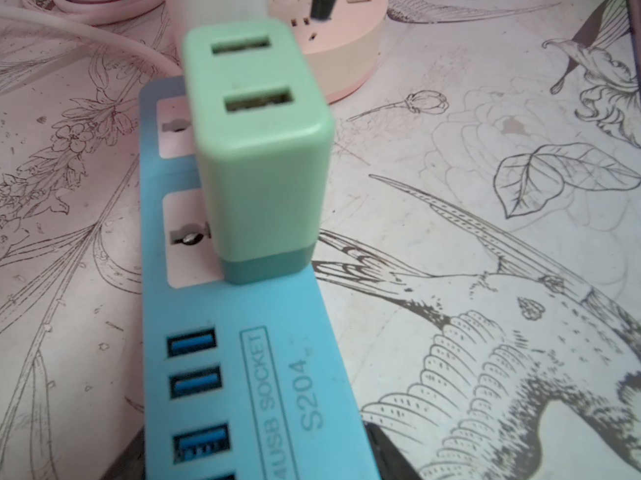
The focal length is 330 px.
Guess how far the spot at pixel (6, 235) is from the lens. Report lengths in cm. Number only. 12
How far off is the spot at pixel (119, 55) from the spot at pixel (159, 438) (cm)? Number only. 22
Given the spot at pixel (635, 440) and the spot at pixel (74, 432), return the one closer to the camera. spot at pixel (74, 432)
Do you think the spot at pixel (159, 438) or the spot at pixel (119, 55) is closer to the camera? spot at pixel (159, 438)
What distance is there between the spot at pixel (74, 432) and the spot at pixel (558, 95) (cm)? Number only. 26
What distance is the spot at pixel (532, 93) from the camera at (cm)? Number only. 20
